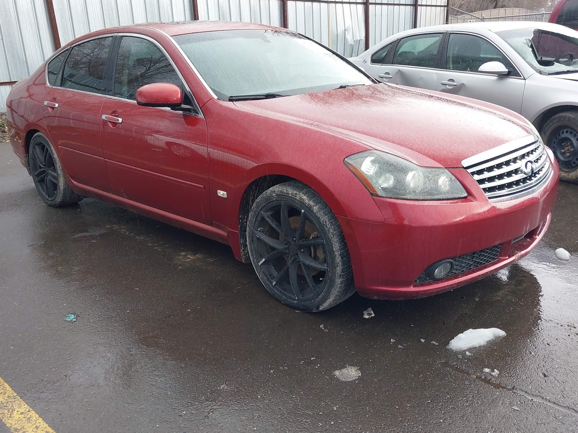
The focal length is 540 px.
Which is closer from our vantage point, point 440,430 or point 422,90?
point 440,430

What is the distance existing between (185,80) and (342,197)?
149cm

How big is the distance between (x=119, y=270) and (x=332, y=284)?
1727 mm

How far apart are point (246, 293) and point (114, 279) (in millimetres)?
972

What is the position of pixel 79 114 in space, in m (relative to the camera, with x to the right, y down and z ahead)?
(-1.68, -0.82, 4.33)

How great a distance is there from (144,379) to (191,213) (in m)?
1.31

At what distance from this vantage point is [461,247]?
8.96 feet

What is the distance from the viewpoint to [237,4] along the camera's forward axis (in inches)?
463

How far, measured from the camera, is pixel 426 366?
8.76 ft

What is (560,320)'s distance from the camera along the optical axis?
3.03 m

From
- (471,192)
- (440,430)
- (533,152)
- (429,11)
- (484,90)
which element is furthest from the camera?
(429,11)

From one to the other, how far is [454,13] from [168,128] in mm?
26634

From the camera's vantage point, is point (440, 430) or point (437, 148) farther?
point (437, 148)

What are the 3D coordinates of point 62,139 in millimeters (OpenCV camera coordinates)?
(-1938, -658, 4610)

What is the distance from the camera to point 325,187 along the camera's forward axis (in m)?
2.81

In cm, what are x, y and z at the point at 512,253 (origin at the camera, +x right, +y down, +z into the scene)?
(127, 21, 308)

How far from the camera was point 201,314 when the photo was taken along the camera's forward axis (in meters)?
3.23

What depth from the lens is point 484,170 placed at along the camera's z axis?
113 inches

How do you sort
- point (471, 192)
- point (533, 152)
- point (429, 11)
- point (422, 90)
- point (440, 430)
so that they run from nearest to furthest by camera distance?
point (440, 430) → point (471, 192) → point (533, 152) → point (422, 90) → point (429, 11)

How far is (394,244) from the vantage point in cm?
266

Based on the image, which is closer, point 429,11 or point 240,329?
point 240,329

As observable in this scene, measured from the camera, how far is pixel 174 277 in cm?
374

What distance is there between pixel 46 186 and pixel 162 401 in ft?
11.4
